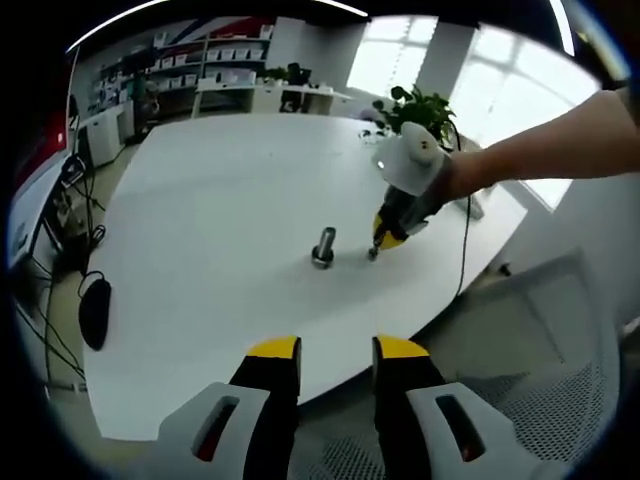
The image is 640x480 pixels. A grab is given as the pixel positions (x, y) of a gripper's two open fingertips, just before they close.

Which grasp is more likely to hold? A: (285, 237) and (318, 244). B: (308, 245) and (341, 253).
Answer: B

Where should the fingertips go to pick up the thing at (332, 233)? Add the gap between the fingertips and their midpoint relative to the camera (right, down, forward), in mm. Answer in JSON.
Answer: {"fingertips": [[315, 241], [334, 250]], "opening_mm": 32, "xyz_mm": [-12, 3, 316]}

